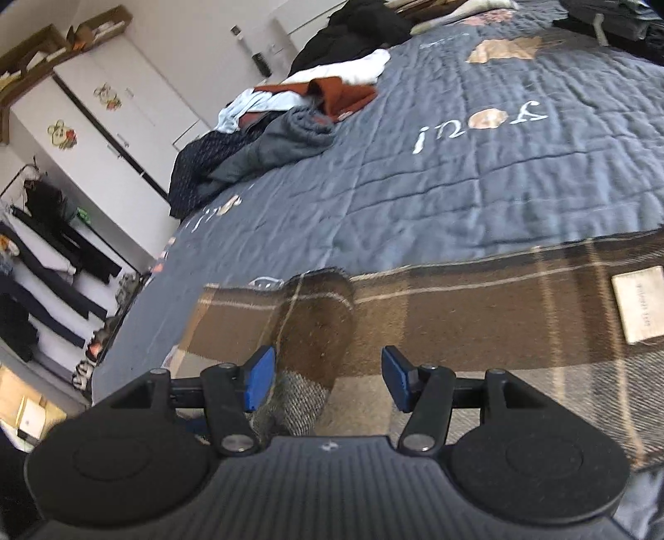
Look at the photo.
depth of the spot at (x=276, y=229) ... 46 centimeters
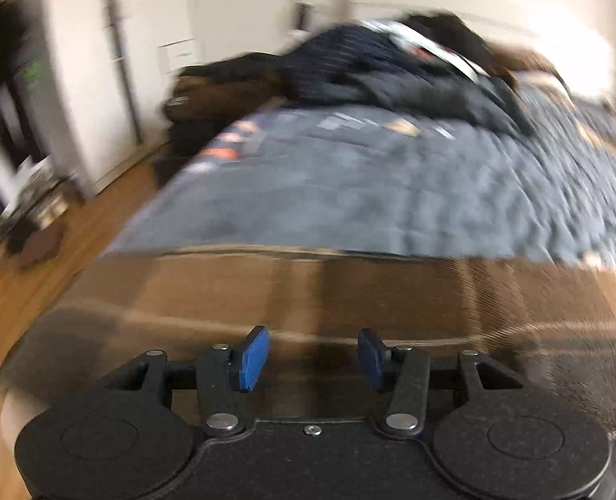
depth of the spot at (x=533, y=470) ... 4 centimeters
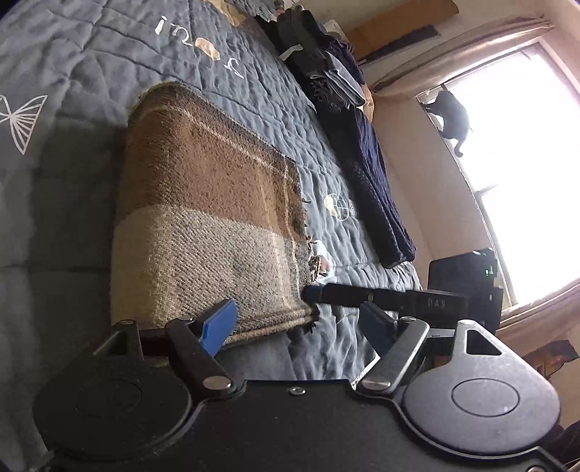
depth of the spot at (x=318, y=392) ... 6 centimeters
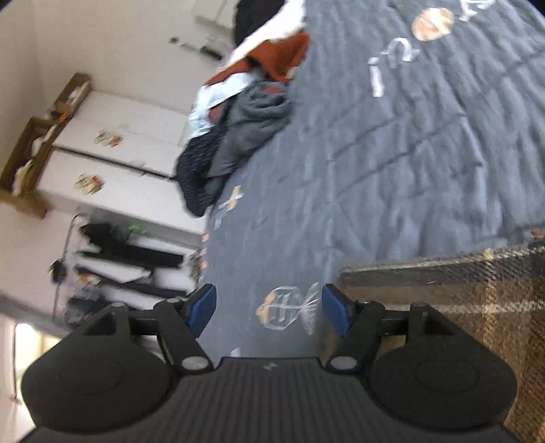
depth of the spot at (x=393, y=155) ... 21 centimeters
